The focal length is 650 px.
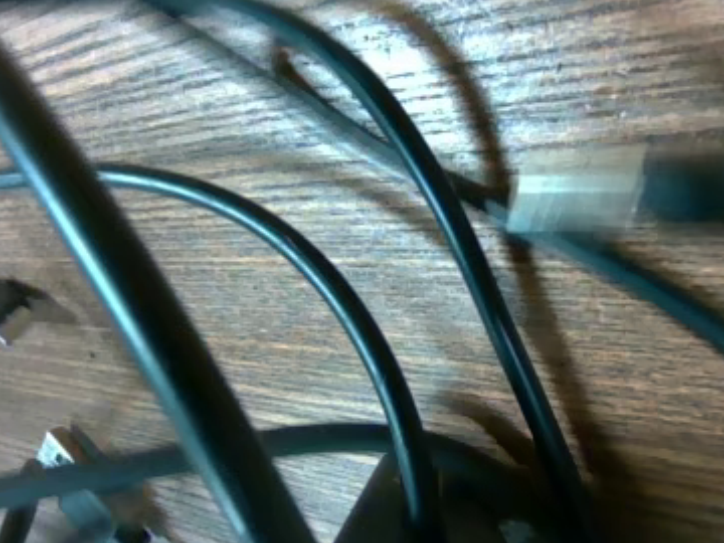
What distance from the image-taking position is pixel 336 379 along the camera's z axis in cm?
10.4

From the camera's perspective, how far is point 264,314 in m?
0.110

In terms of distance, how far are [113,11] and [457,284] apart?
2.93 inches

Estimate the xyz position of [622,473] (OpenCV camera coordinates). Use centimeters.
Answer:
(3.3, 2.5, 8.0)

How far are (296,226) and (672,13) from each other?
59 millimetres

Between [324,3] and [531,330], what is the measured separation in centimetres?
5.1

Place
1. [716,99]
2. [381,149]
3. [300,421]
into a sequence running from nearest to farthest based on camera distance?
[716,99] < [381,149] < [300,421]

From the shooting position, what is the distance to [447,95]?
0.079 m

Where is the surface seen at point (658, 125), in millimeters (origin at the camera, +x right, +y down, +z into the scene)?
(31, -15, 66)

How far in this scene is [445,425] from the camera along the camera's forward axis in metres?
0.094

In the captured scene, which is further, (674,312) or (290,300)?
(290,300)

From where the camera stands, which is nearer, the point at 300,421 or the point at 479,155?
the point at 479,155

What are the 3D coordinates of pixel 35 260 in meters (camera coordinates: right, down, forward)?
(-0.070, -0.003, 0.148)

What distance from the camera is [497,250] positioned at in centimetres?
8.1

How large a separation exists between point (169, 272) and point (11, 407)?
0.272 ft

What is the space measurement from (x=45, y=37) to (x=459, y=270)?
0.093m

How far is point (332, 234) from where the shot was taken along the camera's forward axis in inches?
3.79

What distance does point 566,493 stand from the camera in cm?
8.1

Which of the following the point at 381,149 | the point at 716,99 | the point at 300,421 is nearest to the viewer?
the point at 716,99

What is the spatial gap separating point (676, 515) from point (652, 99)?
5.0 cm

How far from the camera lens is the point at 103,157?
12.4 centimetres

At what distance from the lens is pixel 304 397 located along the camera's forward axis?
11.0 centimetres

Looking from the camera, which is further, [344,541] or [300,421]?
[300,421]
